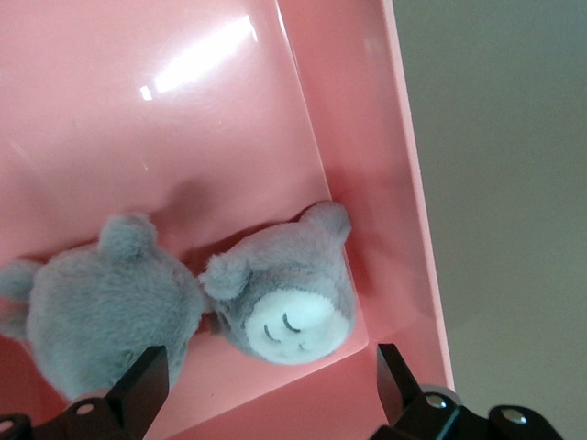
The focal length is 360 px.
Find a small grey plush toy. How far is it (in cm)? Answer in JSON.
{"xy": [280, 289], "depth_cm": 17.1}
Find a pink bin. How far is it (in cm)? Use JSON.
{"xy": [211, 116], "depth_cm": 20.3}
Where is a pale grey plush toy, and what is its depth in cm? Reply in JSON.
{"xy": [106, 300], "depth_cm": 16.8}
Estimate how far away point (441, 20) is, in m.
0.220
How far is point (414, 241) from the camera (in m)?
0.155
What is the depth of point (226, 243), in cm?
23.0
